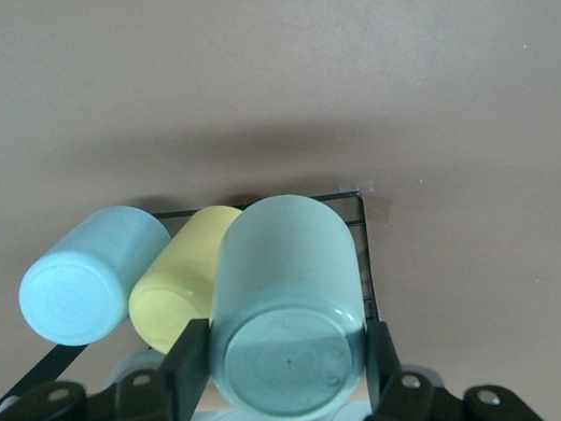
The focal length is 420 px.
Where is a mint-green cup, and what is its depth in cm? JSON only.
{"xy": [284, 318], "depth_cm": 14.1}
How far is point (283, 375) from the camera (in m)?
0.146
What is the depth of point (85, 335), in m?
0.245
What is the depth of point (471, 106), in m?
0.354
